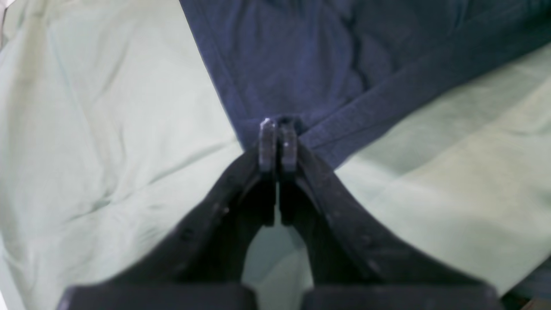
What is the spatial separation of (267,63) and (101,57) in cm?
18.3

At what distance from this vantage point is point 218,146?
219 mm

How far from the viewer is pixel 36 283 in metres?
0.202

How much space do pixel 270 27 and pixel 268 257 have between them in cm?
22.9

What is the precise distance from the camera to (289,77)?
0.232 m

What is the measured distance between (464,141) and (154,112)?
0.290 metres

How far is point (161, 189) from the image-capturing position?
0.700 ft

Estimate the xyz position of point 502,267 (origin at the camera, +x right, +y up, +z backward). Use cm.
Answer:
(17.4, -8.7, -18.0)

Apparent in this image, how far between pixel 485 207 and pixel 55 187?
1.269 ft

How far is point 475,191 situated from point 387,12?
0.637 feet

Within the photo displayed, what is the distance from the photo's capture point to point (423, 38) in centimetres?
23.3

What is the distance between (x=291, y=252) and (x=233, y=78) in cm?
17.3

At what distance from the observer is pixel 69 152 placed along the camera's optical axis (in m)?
0.229

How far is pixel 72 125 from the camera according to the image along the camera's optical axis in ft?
0.774

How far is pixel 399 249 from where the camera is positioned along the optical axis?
55 mm

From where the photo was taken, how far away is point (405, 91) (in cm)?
21.3

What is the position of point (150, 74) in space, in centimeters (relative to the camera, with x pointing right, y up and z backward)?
(-13.5, 8.7, -24.3)

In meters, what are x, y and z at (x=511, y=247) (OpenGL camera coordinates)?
(0.184, -0.072, -0.183)
